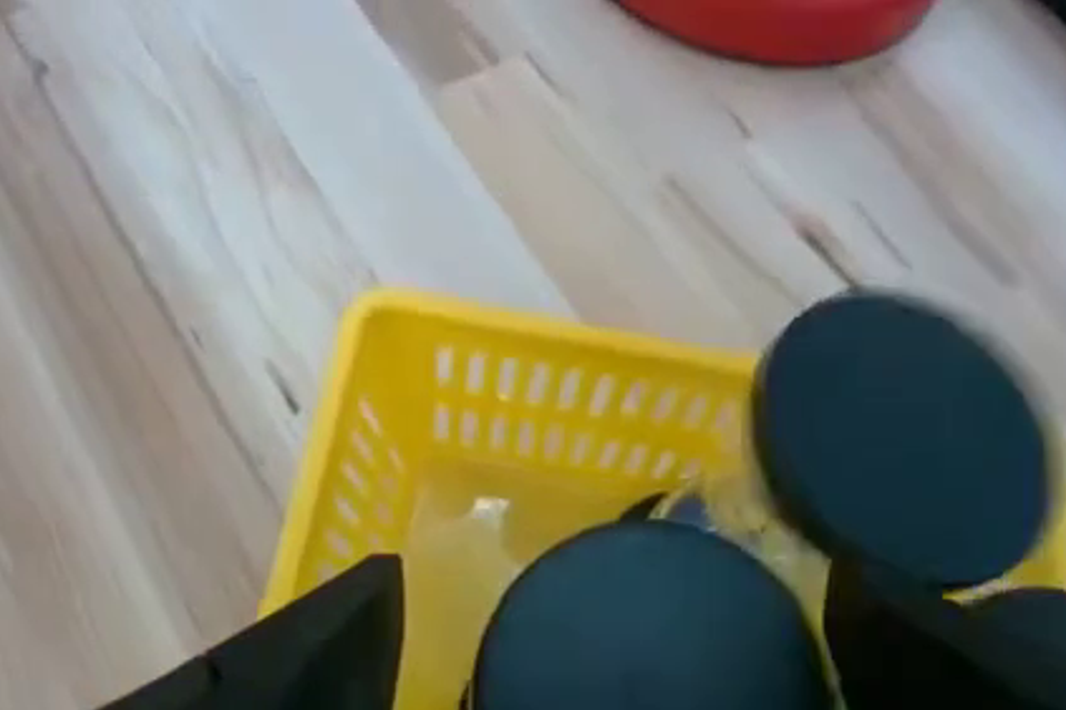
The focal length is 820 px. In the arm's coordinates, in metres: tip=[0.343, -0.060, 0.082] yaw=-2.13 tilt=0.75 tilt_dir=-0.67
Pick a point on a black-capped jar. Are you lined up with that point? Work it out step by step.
Black-capped jar: pixel (648, 678)
Spot straight below the gripper: (621, 593)
Gap right in the picture ≈ 0.002 m
Gap up in the picture ≈ -0.011 m
Picture right, in the arm's axes = (cos(yaw), sin(yaw)) = (cos(-2.13), sin(-2.13)) = (-0.531, -0.848)
Picture up, in the arm's axes = (-sin(yaw), cos(yaw)) = (0.848, -0.531)
Move = gap right × picture right + gap up × picture up = 0.002 × (-0.531, -0.848) + (-0.011) × (0.848, -0.531) = (-0.010, 0.004) m
Goal = tip + move = (0.343, -0.060) + (-0.010, 0.004) = (0.333, -0.056) m
Distance to move = √((-0.010)² + 0.004²) = 0.011 m
Lined up (within 0.02 m)? 0.011 < 0.02, so yes
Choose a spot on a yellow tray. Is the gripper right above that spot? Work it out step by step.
Yellow tray: pixel (396, 371)
Spot straight below the gripper: (621, 593)
Gap right in the picture ≈ -0.036 m
Gap up in the picture ≈ 0.060 m
Picture right, in the arm's axes = (cos(yaw), sin(yaw)) = (cos(-2.13), sin(-2.13)) = (-0.531, -0.848)
Picture up, in the arm's axes = (-sin(yaw), cos(yaw)) = (0.848, -0.531)
Move = gap right × picture right + gap up × picture up = -0.036 × (-0.531, -0.848) + 0.060 × (0.848, -0.531) = (0.070, -0.001) m
Goal = tip + move = (0.343, -0.060) + (0.070, -0.001) = (0.413, -0.061) m
Distance to move = √(0.070² + (-0.001)²) = 0.070 m
Lined up (within 0.02 m)? 0.070 ≥ 0.02, so no
